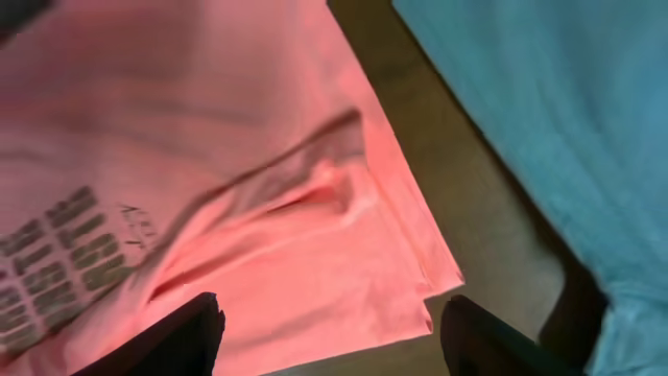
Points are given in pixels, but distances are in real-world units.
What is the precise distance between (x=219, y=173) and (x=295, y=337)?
14.1 cm

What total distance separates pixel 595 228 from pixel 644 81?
0.249 feet

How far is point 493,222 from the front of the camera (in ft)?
0.701

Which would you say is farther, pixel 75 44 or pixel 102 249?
pixel 102 249

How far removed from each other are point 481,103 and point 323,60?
10.3 centimetres

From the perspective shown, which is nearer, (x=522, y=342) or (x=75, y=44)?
(x=522, y=342)

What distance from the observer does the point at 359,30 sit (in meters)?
0.214

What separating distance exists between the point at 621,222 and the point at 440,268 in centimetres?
10.1

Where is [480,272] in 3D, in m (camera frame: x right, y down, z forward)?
(0.098, 0.056, 0.221)

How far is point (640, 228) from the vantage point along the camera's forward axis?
17.4 cm

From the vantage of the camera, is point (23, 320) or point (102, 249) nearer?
point (102, 249)

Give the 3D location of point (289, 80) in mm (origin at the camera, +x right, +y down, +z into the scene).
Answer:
(-28, -72, 230)

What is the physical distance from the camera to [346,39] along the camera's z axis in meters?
0.217

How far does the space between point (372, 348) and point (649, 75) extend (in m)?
0.231

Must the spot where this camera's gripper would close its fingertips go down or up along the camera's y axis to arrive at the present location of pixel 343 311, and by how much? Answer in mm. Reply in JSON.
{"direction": "down", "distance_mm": 58}

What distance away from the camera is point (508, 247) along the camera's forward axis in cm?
21.4

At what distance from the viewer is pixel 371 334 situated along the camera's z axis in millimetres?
250

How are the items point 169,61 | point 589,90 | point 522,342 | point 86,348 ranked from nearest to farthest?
point 522,342
point 589,90
point 169,61
point 86,348

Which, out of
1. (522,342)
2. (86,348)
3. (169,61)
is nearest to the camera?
(522,342)

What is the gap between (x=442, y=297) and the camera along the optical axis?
0.758 feet

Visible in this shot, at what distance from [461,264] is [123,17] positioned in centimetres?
30.2

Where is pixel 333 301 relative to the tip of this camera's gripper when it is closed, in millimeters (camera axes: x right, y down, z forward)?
(2, 50, 157)

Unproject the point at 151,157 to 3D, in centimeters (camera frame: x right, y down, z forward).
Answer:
(-14.2, -2.4, 26.7)

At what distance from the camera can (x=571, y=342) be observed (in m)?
0.214

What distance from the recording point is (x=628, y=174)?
0.172m

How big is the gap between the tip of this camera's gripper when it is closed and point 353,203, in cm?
13.8

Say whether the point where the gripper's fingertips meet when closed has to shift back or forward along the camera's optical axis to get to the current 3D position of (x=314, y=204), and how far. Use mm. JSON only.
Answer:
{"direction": "forward", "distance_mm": 142}
